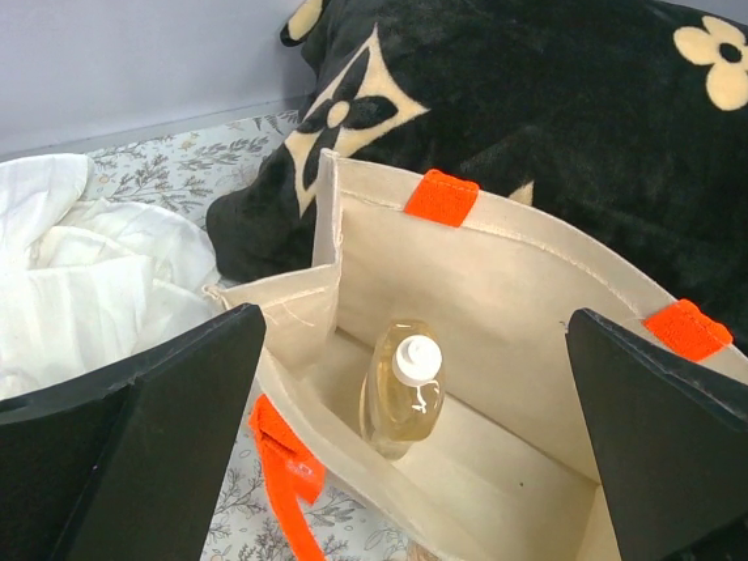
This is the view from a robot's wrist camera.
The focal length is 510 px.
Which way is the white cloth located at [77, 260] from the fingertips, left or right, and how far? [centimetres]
Roughly 31.4 centimetres left.

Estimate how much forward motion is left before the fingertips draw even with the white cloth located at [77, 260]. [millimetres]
Roughly 212 millimetres ahead of the tips.

